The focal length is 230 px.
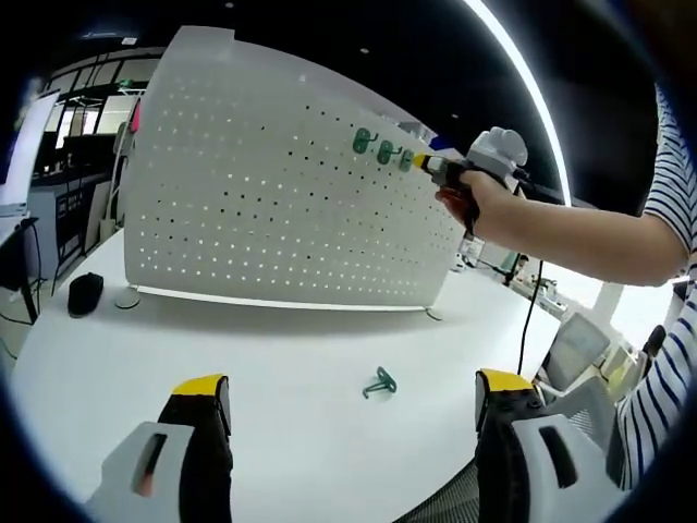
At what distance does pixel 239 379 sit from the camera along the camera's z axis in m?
0.224

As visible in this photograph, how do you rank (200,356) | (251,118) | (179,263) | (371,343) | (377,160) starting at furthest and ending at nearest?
(371,343) → (377,160) → (179,263) → (251,118) → (200,356)

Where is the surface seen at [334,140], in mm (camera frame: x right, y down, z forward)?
(-24, -199, 318)

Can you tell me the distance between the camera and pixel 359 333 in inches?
15.99

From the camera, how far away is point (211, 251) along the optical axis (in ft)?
1.002

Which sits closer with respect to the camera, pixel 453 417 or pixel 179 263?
pixel 453 417

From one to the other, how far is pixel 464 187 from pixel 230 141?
32.9 cm

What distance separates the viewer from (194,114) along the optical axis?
20.8 centimetres

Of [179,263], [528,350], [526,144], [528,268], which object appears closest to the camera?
[179,263]

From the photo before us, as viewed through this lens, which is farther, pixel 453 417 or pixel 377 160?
pixel 377 160

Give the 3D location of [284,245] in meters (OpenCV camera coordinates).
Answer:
(-0.105, -0.037, 0.359)

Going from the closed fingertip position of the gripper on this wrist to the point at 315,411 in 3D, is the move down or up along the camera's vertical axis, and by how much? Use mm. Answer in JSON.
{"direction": "down", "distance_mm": 110}

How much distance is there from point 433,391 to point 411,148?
0.422 meters

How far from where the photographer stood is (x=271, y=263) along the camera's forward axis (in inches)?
14.21

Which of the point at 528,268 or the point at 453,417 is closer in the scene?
the point at 453,417

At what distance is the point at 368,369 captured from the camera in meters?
0.320

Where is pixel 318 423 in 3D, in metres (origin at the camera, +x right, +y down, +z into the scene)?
(-0.034, 0.167, 0.208)

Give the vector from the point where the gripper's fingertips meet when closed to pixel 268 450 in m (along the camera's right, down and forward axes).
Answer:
(-0.074, 0.120, 0.032)

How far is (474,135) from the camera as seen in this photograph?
2800 mm

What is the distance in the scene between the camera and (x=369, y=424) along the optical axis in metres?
0.224

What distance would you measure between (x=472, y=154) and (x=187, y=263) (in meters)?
0.440

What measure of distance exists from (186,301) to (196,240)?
0.106 m

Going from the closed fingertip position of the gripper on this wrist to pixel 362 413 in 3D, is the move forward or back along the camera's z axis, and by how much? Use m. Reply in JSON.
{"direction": "forward", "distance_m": 0.114}

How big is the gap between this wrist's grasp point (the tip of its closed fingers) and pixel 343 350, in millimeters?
238

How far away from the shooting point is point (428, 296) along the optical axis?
23.46 inches

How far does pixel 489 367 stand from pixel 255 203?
55.4 cm

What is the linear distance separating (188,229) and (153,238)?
65 mm
